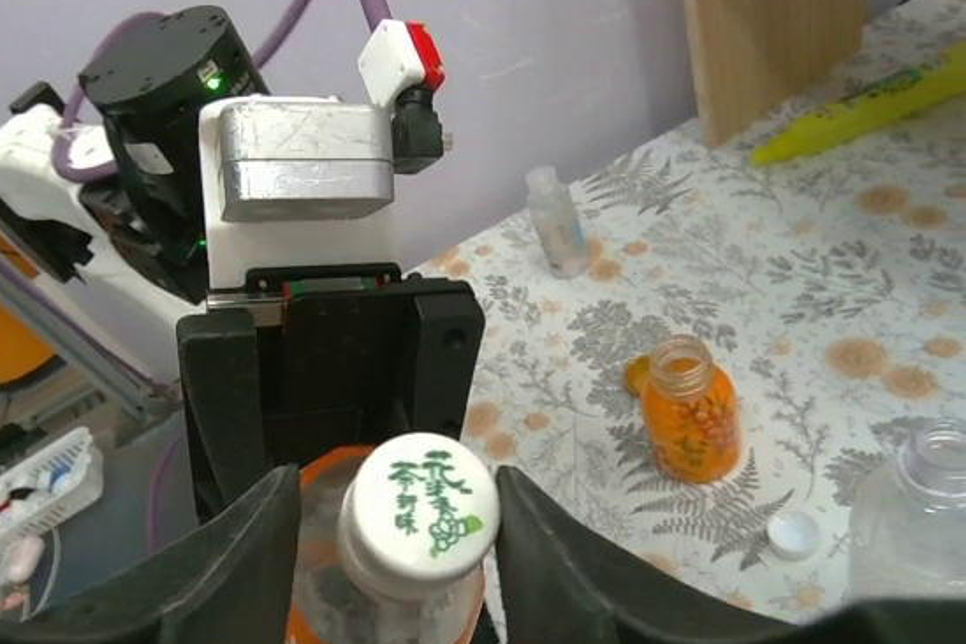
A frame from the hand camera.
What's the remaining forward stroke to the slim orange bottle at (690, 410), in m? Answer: 0.204 meters
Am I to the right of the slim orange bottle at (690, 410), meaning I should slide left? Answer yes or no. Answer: no
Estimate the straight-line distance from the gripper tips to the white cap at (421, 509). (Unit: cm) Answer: 1.9 centimeters
